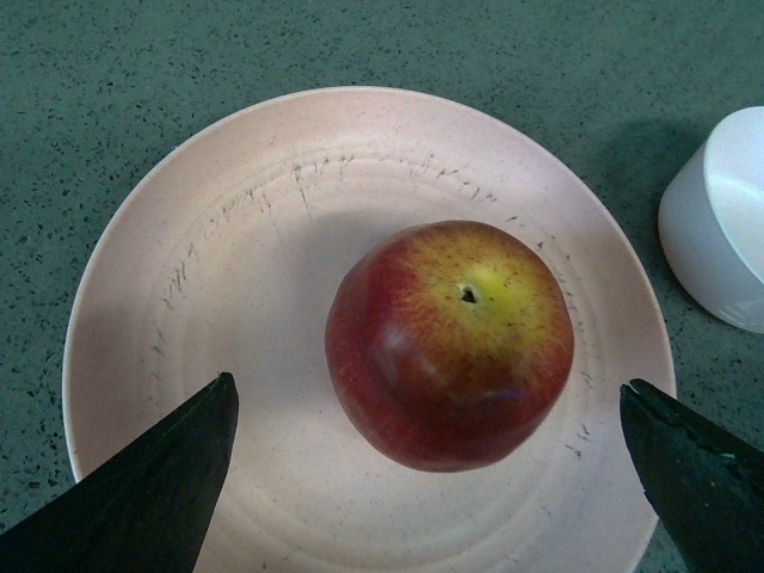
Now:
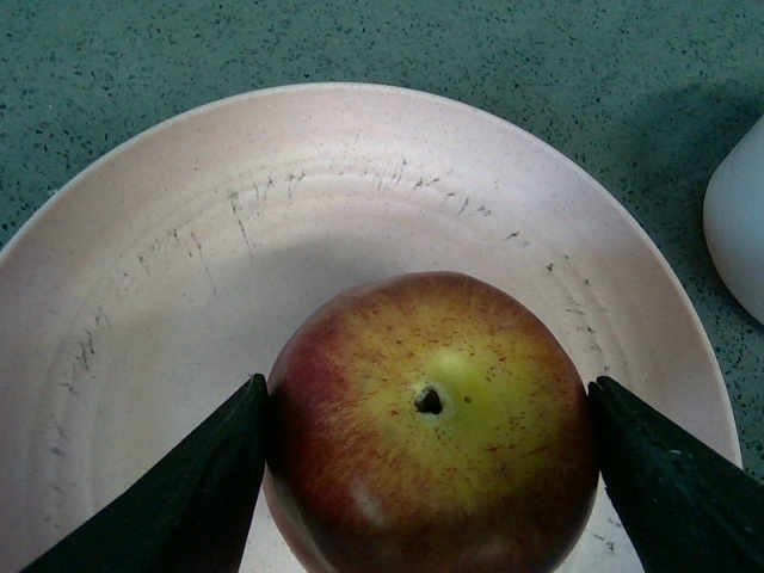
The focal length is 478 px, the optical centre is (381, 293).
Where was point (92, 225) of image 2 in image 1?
[193, 178]
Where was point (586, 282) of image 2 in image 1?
[567, 257]
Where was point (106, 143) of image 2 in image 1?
[193, 120]
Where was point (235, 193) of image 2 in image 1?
[299, 167]
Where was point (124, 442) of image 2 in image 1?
[208, 347]
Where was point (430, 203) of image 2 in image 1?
[449, 189]
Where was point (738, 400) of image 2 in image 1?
[678, 359]
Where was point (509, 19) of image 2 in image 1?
[514, 54]
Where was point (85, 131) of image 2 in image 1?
[176, 109]
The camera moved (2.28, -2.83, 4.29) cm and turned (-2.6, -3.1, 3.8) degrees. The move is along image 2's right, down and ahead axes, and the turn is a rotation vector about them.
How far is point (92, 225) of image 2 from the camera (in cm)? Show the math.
Match in image 1: (193, 178)
Lens distortion: small
With the camera's turn undone = (193, 178) rotated by (2.6, 3.1, -3.8) degrees = (213, 169)
Disparity in x = 213 - 92 = 121 px
Pixels from centre = 213 - 381 = -168 px
Depth = (focal length * move right - pixels from centre * move ahead) / disparity = (478 * 2.28 - (-168) * 4.29) / 121 = (1089.84 - (-720.72)) / 121 = 1810.56 / 121 = 15.0 cm
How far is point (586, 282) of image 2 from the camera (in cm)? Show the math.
Match in image 1: (567, 257)
Lens distortion: small
With the camera's turn undone = (567, 257) rotated by (2.6, 3.1, -3.8) degrees = (595, 221)
Disparity in y = 221 - 282 = -61 px
Pixels from centre = 221 - 293 = -72 px
Depth = (focal length * move down - pixels from centre * move ahead) / disparity = (478 * (-2.83) - (-72) * 4.29) / (-61) = (-1352.74 - (-308.88)) / (-61) = -1043.86 / (-61) = 17.1 cm
